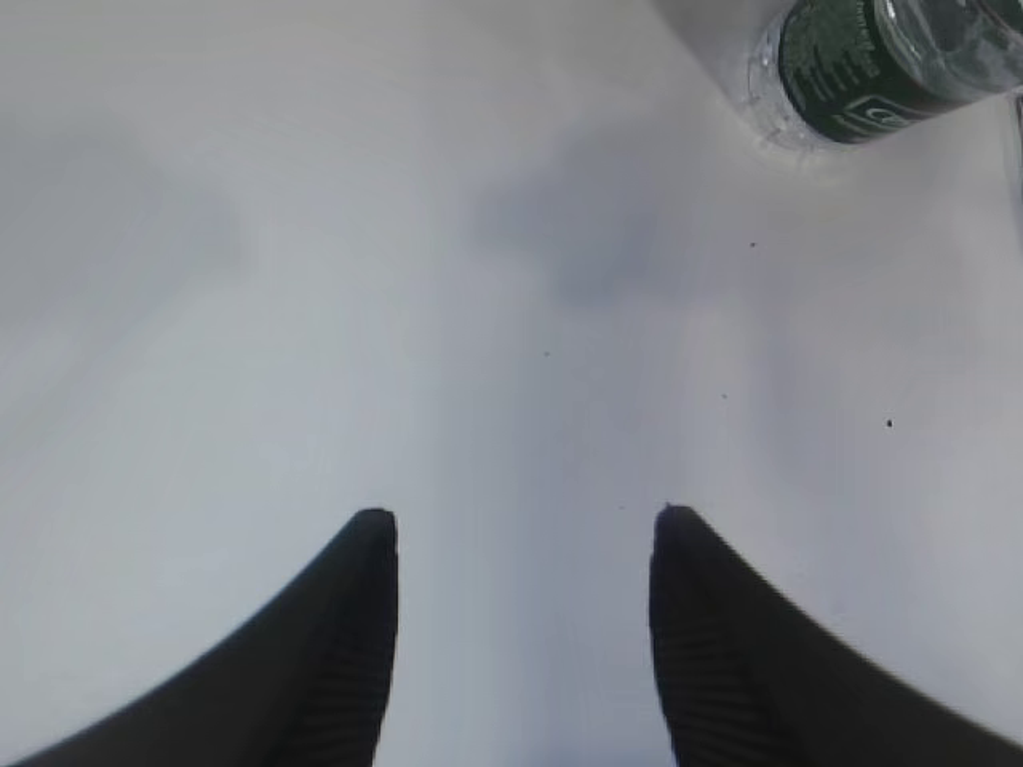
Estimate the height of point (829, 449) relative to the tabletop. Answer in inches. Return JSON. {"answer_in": 0.0}
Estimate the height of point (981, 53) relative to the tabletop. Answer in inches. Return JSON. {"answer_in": 4.2}
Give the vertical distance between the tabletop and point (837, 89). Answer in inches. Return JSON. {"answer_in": 2.2}
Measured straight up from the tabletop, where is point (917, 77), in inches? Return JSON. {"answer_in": 3.4}
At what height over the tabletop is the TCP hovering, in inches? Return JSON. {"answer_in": 7.0}
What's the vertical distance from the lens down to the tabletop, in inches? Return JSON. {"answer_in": 11.6}
